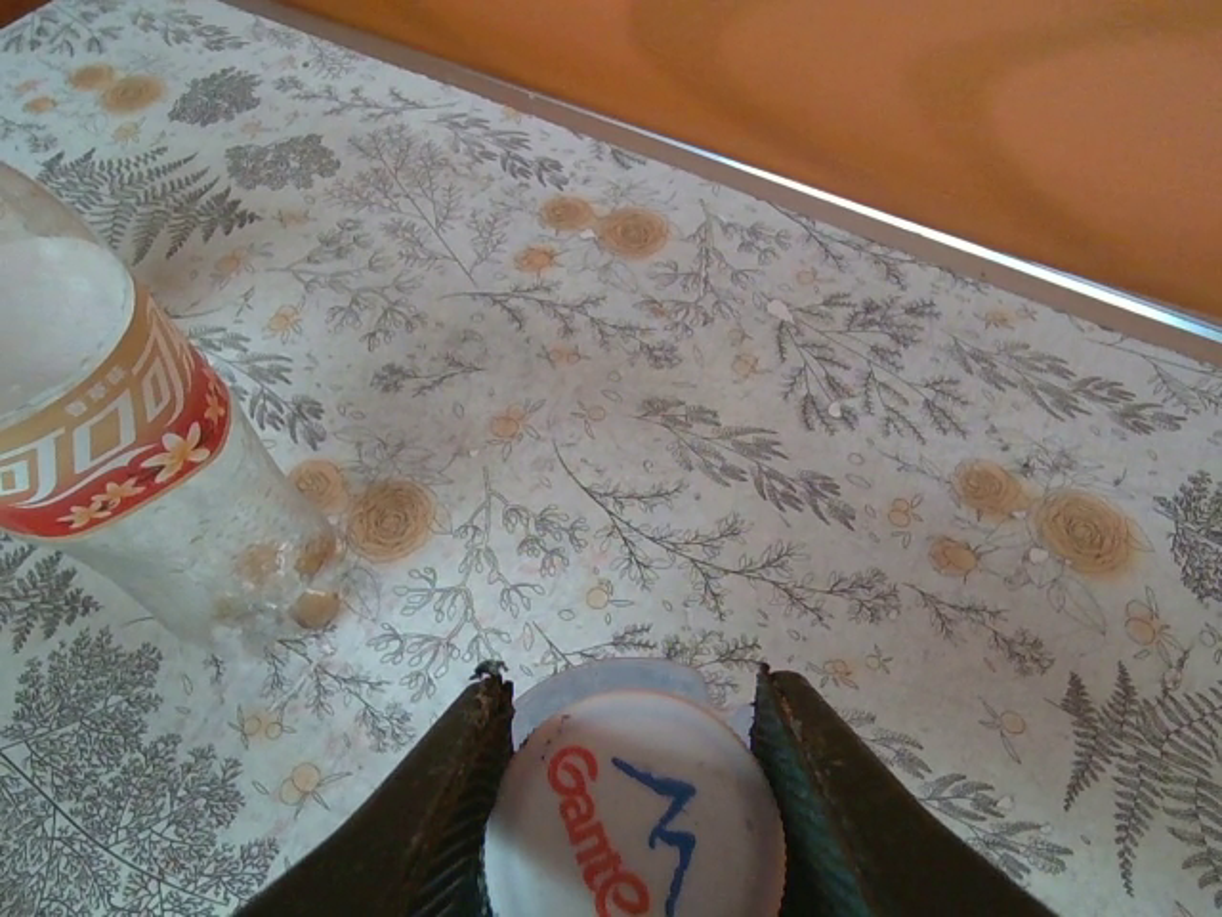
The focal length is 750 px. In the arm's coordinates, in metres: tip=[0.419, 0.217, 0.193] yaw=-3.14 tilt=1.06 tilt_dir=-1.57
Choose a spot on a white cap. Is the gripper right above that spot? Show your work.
White cap: at (638, 801)
Where the gripper would land: (629, 714)
Error right in the picture: about 0.001 m
Error up in the picture: about -0.012 m
Picture right, in the arm's axes = (cos(yaw), sin(yaw)) = (cos(-3.14), sin(-3.14)) = (-1.000, -0.002)
Picture up, in the arm's axes = (-sin(yaw), cos(yaw)) = (0.002, -1.000)
Move = error right * picture right + error up * picture up = 0.001 * (-1.000, -0.002) + (-0.012) * (0.002, -1.000) = (-0.001, 0.012) m
Goal = tip + move = (0.419, 0.217) + (-0.001, 0.012) = (0.418, 0.229) m
Length of the move = sqrt((-0.001)^2 + 0.012^2) = 0.012 m
Lined up (within 0.02 m)? 0.012 < 0.02, so yes
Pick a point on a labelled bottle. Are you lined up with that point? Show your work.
Labelled bottle: at (94, 421)
Where the gripper would land: (629, 714)
Error right in the picture: about -0.117 m
Error up in the picture: about 0.072 m
Picture right, in the arm's axes = (cos(yaw), sin(yaw)) = (cos(-3.14), sin(-3.14)) = (-1.000, -0.002)
Picture up, in the arm's axes = (-sin(yaw), cos(yaw)) = (0.002, -1.000)
Move = error right * picture right + error up * picture up = -0.117 * (-1.000, -0.002) + 0.072 * (0.002, -1.000) = (0.117, -0.072) m
Goal = tip + move = (0.419, 0.217) + (0.117, -0.072) = (0.536, 0.145) m
Length of the move = sqrt(0.117^2 + (-0.072)^2) = 0.137 m
Lined up (within 0.02 m)? 0.137 >= 0.02, so no
